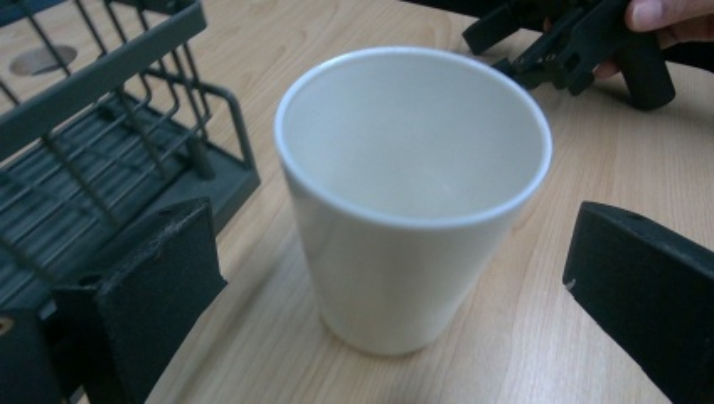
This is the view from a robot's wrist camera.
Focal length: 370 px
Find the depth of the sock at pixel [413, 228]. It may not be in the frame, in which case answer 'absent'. absent
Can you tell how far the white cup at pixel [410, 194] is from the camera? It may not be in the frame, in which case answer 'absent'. 0.146 m
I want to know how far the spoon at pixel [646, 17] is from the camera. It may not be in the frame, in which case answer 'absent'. absent
